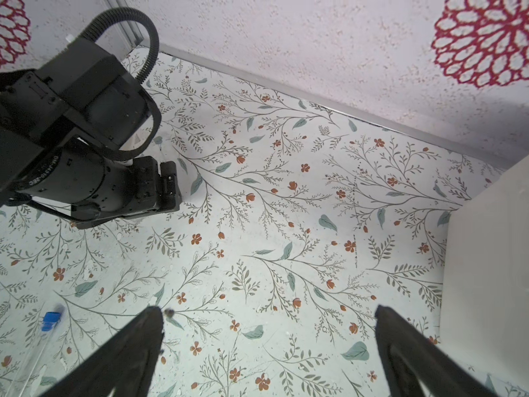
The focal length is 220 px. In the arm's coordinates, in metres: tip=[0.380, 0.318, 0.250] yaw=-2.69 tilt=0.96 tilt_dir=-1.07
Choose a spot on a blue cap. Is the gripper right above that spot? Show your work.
Blue cap: at (52, 316)
Spot straight below the gripper: (280, 319)
Offset right in the image ≈ -0.308 m
Offset up in the image ≈ 0.007 m
Image right, in the arm's axes = (cos(yaw), sin(yaw)) = (cos(-2.69), sin(-2.69)) = (-0.900, -0.436)
Image up, in the arm's axes = (-sin(yaw), cos(yaw)) = (0.436, -0.900)
Move = offset right * image right + offset up * image up = -0.308 * (-0.900, -0.436) + 0.007 * (0.436, -0.900) = (0.280, 0.128) m
New position = tip + move = (0.380, 0.318) + (0.280, 0.128) = (0.660, 0.446) m
Length of the move = sqrt(0.280^2 + 0.128^2) = 0.308 m
Lined up (within 0.02 m)? 0.308 >= 0.02, so no
